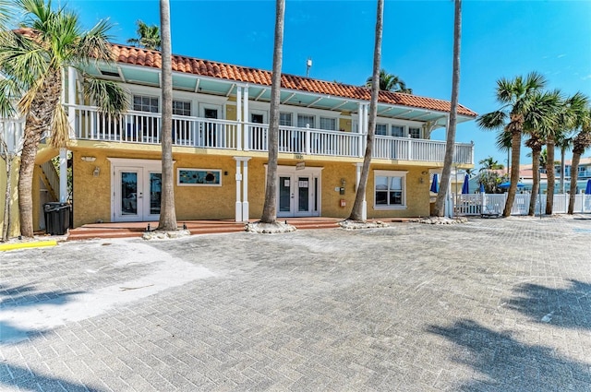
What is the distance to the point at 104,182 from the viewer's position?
12.3 metres

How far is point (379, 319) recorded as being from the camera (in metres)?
3.95

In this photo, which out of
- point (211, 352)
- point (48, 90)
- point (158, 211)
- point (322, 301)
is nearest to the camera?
point (211, 352)

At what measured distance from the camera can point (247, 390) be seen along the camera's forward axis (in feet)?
8.37

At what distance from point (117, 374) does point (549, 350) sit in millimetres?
4229

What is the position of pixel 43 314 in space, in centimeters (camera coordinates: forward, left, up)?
(407, 327, -154)

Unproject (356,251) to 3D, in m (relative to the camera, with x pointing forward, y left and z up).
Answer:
(8.24, -1.62, -1.46)

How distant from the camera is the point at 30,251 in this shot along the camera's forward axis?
775 centimetres

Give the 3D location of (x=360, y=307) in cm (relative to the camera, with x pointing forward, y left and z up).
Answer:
(434, -90, -155)

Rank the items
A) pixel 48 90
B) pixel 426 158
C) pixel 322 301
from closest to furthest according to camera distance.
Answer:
1. pixel 322 301
2. pixel 48 90
3. pixel 426 158

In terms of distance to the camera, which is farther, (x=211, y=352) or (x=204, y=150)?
(x=204, y=150)

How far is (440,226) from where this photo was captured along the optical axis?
14.1m

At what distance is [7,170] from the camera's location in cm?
859

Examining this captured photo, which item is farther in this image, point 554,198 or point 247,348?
point 554,198

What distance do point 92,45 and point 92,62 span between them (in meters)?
2.01

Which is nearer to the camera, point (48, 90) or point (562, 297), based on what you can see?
point (562, 297)

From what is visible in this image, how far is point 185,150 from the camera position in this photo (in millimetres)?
11883

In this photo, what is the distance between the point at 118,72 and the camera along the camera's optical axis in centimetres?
1167

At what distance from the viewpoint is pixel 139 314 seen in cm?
411

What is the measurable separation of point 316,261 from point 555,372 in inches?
184

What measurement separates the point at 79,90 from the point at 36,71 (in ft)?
14.5

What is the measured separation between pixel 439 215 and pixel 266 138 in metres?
9.03

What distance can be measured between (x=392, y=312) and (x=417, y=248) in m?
4.92
